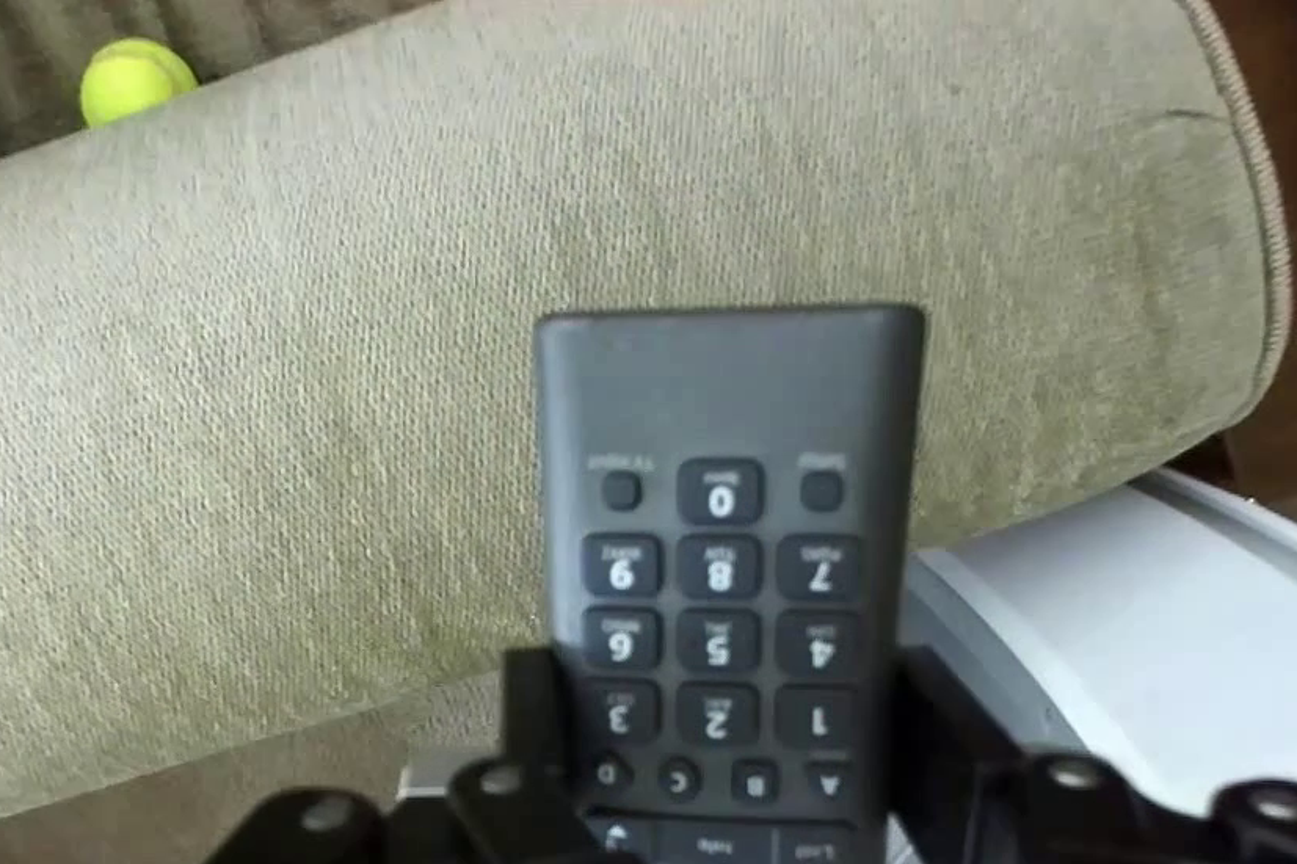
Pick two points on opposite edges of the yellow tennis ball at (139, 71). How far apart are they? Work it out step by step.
Physical size ≈ 5.3 cm
Edges: (80, 93), (178, 58)
Size in pixels = sqrt((178 - 80)^2 + (93 - 58)^2) = 104 px
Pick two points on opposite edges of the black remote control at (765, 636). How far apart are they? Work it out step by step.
Physical size ≈ 4.5 cm
Edges: (552, 636), (894, 636)
Size in pixels = 894 - 552 = 342 px
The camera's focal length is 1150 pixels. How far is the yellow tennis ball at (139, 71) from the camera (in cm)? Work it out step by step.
Depth = focal length * physical size / size in pixels = 1150 * 5.3 / 104 = 58.6 cm
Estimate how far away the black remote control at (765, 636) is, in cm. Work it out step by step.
Depth = focal length * physical size / size in pixels = 1150 * 4.5 / 342 = 15.1 cm
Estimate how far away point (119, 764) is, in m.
0.465
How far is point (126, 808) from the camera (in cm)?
114.4
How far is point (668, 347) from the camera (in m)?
0.148
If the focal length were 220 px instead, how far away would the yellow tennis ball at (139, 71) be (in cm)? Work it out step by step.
Depth = focal length * physical size / size in pixels = 220 * 5.3 / 104 = 11.2 cm
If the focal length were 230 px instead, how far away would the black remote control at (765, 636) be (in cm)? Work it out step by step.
Depth = focal length * physical size / size in pixels = 230 * 4.5 / 342 = 3.0 cm
